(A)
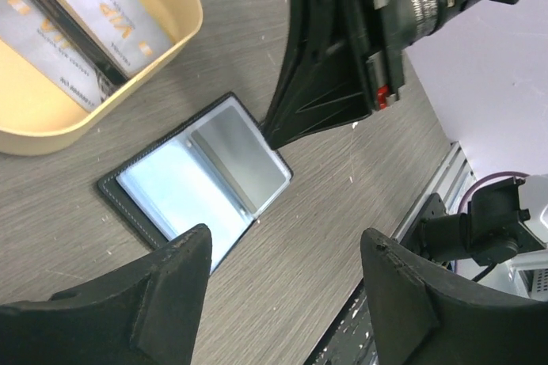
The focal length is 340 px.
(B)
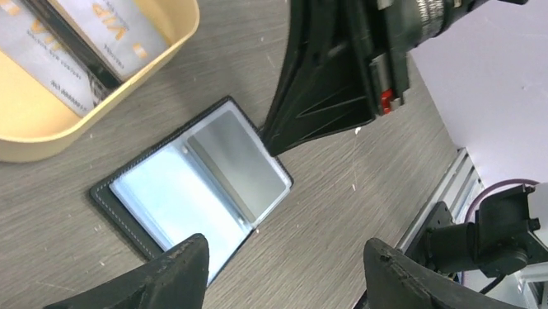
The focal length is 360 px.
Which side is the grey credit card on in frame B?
left
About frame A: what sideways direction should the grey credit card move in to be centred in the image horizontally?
right
